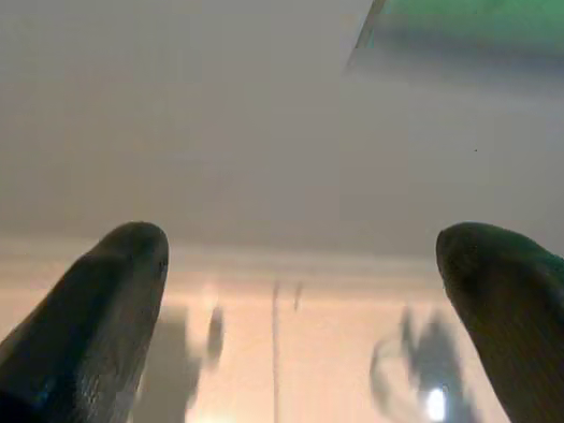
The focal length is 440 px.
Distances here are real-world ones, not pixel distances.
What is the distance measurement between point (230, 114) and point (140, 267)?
0.258 meters

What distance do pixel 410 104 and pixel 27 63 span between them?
0.261 m

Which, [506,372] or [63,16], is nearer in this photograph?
[506,372]

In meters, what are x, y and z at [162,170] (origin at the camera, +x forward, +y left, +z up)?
(0.396, 0.109, 0.038)

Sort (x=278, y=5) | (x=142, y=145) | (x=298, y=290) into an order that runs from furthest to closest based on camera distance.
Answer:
(x=298, y=290), (x=142, y=145), (x=278, y=5)

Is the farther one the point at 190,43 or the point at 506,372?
the point at 190,43

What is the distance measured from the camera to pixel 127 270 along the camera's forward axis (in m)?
0.076

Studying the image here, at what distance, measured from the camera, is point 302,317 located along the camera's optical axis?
78.9 centimetres

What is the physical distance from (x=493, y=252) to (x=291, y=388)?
71.1 centimetres

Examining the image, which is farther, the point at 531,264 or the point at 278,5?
the point at 278,5

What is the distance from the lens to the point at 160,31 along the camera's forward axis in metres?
0.253

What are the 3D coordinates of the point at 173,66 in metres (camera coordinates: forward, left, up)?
(0.279, 0.070, 0.094)

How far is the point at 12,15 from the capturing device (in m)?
0.238

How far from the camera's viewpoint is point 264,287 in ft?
2.479

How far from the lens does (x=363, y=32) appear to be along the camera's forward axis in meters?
0.255

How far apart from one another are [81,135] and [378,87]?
9.22 inches

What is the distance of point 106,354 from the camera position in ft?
0.217

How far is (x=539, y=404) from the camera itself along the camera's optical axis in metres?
0.069

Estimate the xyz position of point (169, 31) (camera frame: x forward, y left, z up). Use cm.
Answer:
(25.3, 6.7, 10.6)

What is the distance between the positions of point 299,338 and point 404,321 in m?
0.205

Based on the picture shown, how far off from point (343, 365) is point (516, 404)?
73.3cm

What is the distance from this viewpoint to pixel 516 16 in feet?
0.782

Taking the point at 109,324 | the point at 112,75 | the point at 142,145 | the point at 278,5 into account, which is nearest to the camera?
the point at 109,324
